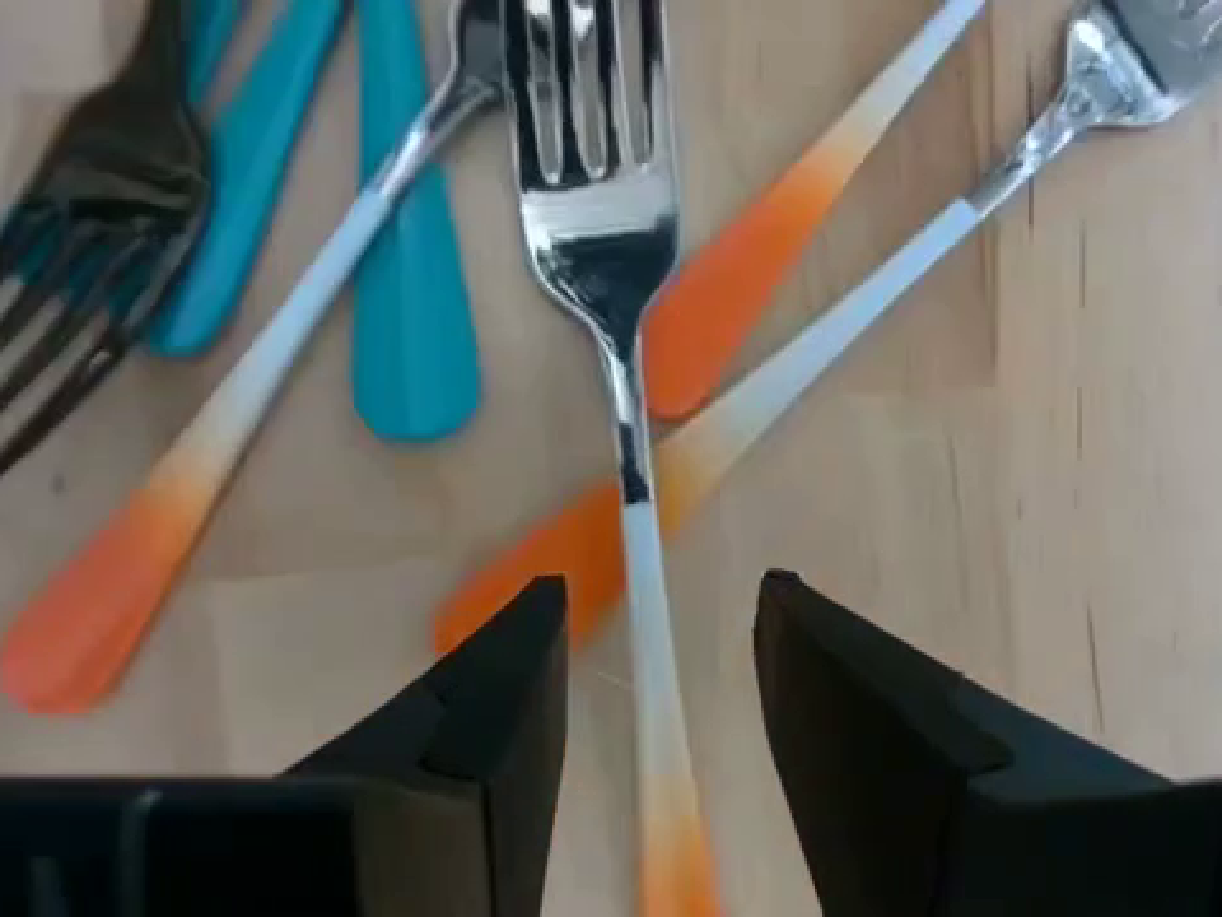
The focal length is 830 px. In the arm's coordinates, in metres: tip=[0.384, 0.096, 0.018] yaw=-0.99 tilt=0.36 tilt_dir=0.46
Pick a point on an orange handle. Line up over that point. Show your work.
Orange handle: pixel (586, 551)
Where the gripper would land: (655, 580)
Error right in the picture ≈ -0.010 m
Error up in the picture ≈ 0.004 m
Picture right, in the arm's axes = (cos(yaw), sin(yaw)) = (cos(-0.99), sin(-0.99)) = (0.549, -0.836)
Picture up, in the arm's axes = (-sin(yaw), cos(yaw)) = (0.836, 0.549)
Move = error right * picture right + error up * picture up = -0.010 * (0.549, -0.836) + 0.004 * (0.836, 0.549) = (-0.002, 0.011) m
New position = tip + move = (0.384, 0.096) + (-0.002, 0.011) = (0.382, 0.107) m
Distance to move = sqrt((-0.002)^2 + 0.011^2) = 0.011 m
Lined up to begin with (within 0.02 m)? 0.011 < 0.02, so yes
